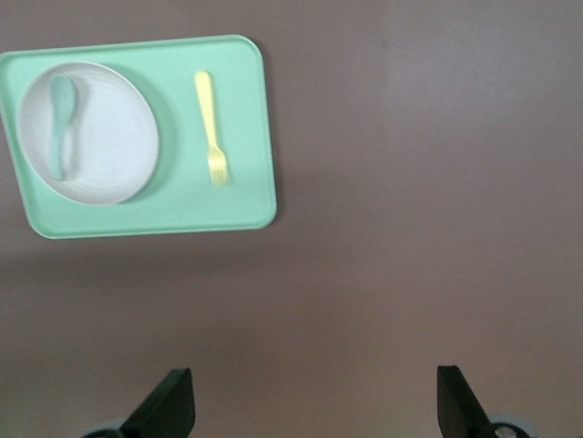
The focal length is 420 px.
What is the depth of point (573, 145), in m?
0.57
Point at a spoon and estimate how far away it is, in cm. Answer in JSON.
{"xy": [63, 90], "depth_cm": 56.4}
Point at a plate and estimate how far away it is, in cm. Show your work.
Pixel: (110, 141)
Edge pixels: (42, 179), (134, 86)
Size in the image = √((134 − 42)² + (179 − 86)²) = 131 px
Physical size ≈ 19.3 cm
Depth = focal length × physical size / size in the image = 420 × 19.3 / 131 = 61.9 cm
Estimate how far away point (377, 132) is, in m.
0.57
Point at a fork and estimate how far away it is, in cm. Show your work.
Pixel: (203, 79)
Edge pixels: (202, 69), (220, 186)
Size in the image = √((220 − 202)² + (186 − 69)²) = 118 px
Physical size ≈ 16.1 cm
Depth = focal length × physical size / size in the image = 420 × 16.1 / 118 = 57.3 cm
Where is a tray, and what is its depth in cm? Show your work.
Pixel: (180, 200)
Edge pixels: (11, 149), (267, 130)
Size in the image = √((267 − 11)² + (149 − 130)²) = 257 px
Physical size ≈ 38.1 cm
Depth = focal length × physical size / size in the image = 420 × 38.1 / 257 = 62.3 cm
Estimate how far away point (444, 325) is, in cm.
63.7
